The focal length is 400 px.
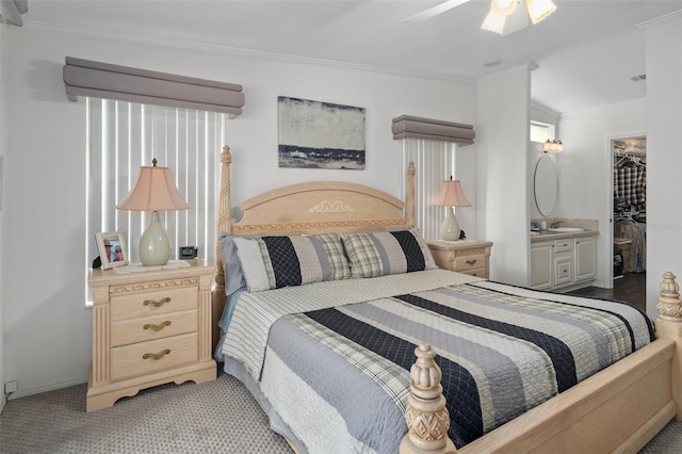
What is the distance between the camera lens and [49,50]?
2572 mm

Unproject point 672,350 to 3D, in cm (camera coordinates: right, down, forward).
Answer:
(169, 63, 203)

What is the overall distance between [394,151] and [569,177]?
319cm

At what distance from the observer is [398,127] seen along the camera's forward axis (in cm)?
381

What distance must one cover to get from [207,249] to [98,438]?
140cm

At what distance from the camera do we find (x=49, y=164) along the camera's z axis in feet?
8.46

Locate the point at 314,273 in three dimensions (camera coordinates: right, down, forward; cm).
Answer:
(-18, 32, 278)

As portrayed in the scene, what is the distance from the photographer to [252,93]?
10.5 ft

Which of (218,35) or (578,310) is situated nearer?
(578,310)

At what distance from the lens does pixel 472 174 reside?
4.45 meters

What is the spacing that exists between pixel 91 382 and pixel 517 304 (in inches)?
97.4

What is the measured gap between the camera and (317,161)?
3.49 metres

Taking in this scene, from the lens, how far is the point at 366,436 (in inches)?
49.0

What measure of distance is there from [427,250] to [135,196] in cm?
224

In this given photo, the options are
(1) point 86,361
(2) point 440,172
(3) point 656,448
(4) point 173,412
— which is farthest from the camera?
(2) point 440,172

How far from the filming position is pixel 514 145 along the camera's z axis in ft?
13.3

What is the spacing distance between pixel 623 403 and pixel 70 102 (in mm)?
3520

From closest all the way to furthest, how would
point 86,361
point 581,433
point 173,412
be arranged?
1. point 581,433
2. point 173,412
3. point 86,361

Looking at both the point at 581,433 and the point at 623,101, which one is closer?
the point at 581,433

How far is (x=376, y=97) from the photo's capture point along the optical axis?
150 inches

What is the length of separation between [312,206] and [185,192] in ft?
3.29

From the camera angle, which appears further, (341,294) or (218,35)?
(218,35)

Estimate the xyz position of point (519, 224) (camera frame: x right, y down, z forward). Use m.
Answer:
(1.81, -0.03, 4.04)
